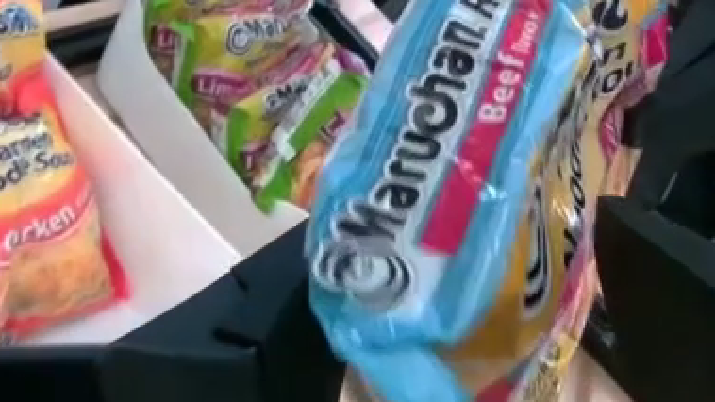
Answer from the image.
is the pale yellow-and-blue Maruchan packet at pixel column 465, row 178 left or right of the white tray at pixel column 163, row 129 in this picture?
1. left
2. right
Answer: 2.
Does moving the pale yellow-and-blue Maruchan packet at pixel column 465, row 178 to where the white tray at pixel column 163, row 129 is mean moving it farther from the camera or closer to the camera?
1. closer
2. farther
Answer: 2.
